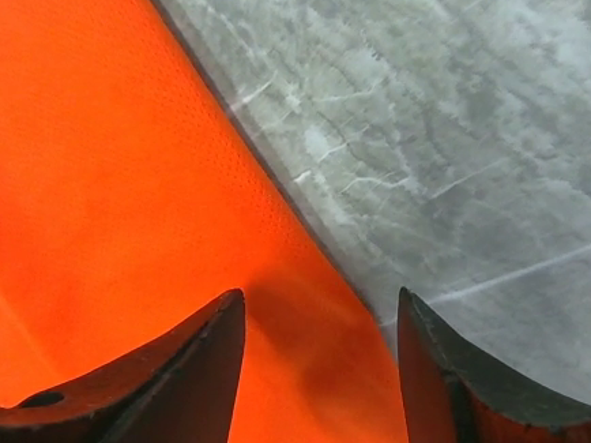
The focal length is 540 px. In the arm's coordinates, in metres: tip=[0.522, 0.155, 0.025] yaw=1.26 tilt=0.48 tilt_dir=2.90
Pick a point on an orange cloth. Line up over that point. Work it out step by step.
Orange cloth: pixel (79, 198)
Spot straight below the gripper: (319, 293)
Gap right in the picture ≈ -0.062 m
Gap up in the picture ≈ 0.029 m
Picture right, in the arm's axes = (cos(yaw), sin(yaw)) = (cos(1.26), sin(1.26)) = (0.306, 0.952)
Picture up, in the arm's axes = (-sin(yaw), cos(yaw)) = (-0.952, 0.306)
Move = gap right * picture right + gap up * picture up = -0.062 * (0.306, 0.952) + 0.029 * (-0.952, 0.306) = (-0.047, -0.050) m
Goal = tip + move = (0.522, 0.155) + (-0.047, -0.050) = (0.475, 0.105) m
Length of the move = sqrt((-0.047)^2 + (-0.050)^2) = 0.069 m
Lined up before moving (within 0.02 m)? 0.069 >= 0.02, so no
